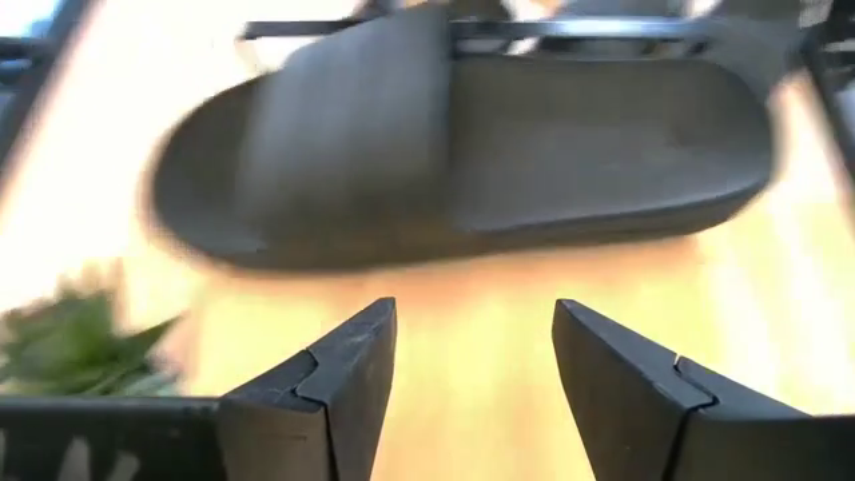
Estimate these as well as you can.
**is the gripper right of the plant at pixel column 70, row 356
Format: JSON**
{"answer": true}

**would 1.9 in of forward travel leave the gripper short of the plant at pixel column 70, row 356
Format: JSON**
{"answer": true}

